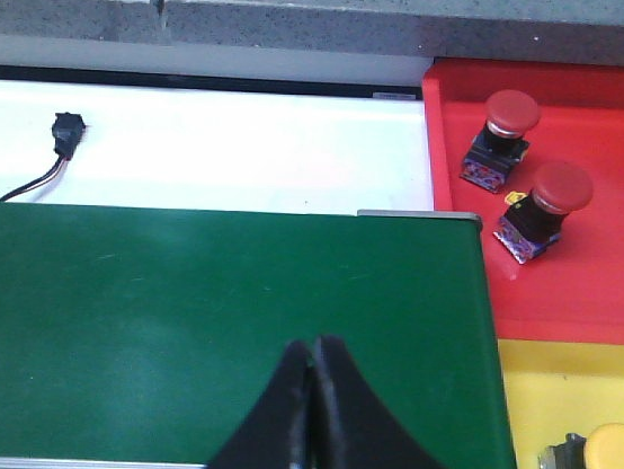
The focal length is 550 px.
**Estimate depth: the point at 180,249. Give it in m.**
0.329

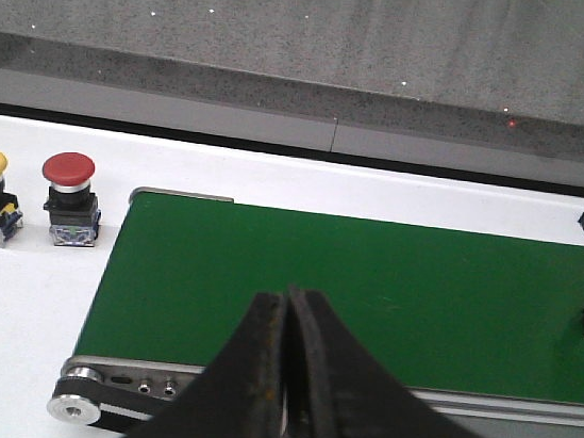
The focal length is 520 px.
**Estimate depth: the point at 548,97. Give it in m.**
0.599

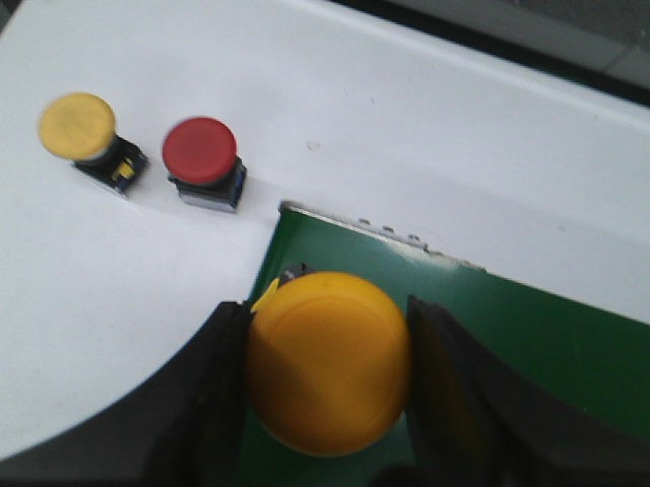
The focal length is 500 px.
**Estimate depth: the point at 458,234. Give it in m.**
0.335

